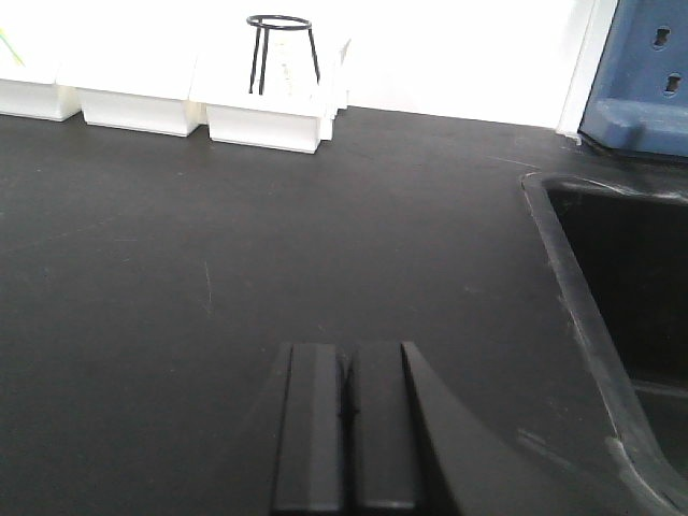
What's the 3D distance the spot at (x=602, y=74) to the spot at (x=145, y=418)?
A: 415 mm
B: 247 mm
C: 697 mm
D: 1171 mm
C
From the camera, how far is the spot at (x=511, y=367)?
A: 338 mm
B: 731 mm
A
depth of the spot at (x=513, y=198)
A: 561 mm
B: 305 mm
A
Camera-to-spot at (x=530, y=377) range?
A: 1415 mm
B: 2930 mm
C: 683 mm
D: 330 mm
D
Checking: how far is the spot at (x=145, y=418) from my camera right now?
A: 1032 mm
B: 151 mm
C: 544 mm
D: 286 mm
D
